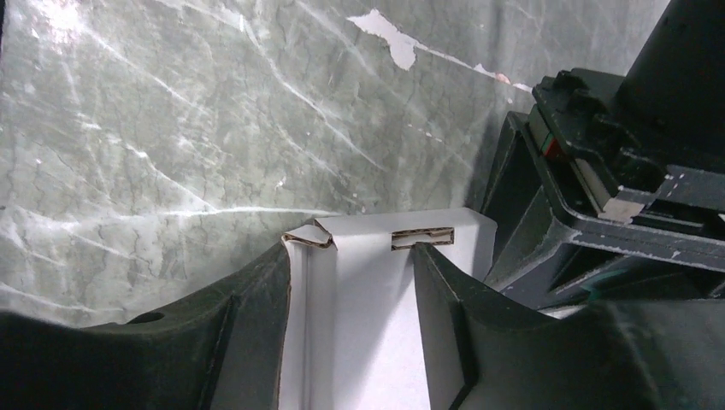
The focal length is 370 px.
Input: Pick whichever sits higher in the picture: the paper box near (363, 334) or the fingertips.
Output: the fingertips
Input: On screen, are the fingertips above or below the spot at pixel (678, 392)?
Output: above
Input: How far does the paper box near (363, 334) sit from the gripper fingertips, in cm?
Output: 3.4
